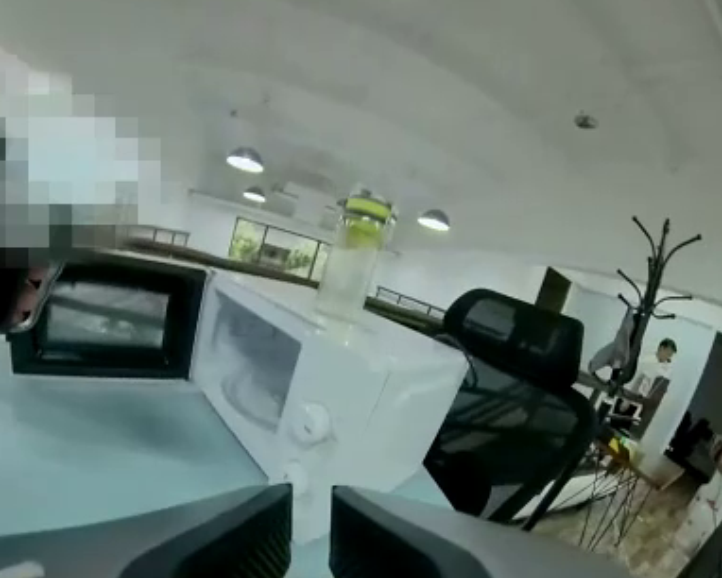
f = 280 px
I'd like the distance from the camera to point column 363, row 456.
It's about 27.1 cm away.

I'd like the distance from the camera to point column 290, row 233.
It's about 802.9 cm away.

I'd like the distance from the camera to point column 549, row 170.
It's about 423.9 cm away.

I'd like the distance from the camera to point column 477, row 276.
It's about 575.7 cm away.

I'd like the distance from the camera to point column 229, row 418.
It's about 42.1 cm away.

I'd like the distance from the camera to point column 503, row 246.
It's about 503.7 cm away.

